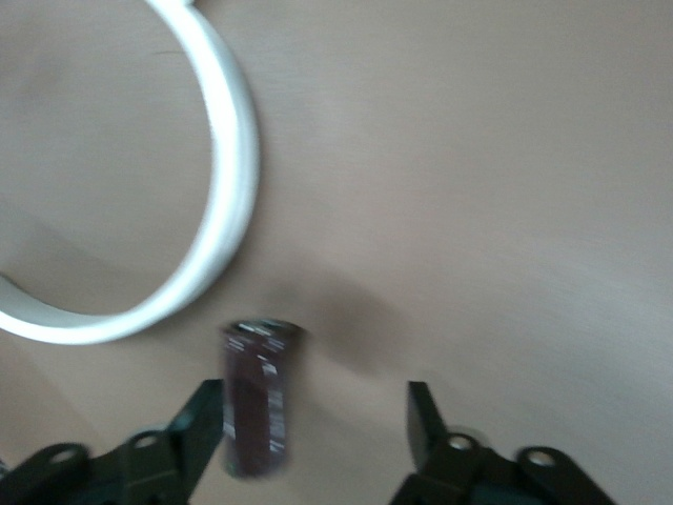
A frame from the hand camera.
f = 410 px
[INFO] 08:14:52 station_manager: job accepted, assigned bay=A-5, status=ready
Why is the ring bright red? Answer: The ring isn't red; it's white.
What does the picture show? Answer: A dark, shiny cylinder sits near a black two-fingered gripper on a plain beige surface, with part of a white ring beside it.
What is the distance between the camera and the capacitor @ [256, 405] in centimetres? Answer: 16.7 centimetres
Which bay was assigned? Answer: Bay A-5
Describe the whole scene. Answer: Two black gripper fingers reach in from the bottom edge over a plain beige surface. A dark brownish cylinder with a glossy wrapper is next to the left finger, and part of a white ring shows at the upper left. The picture is somewhat blurry.
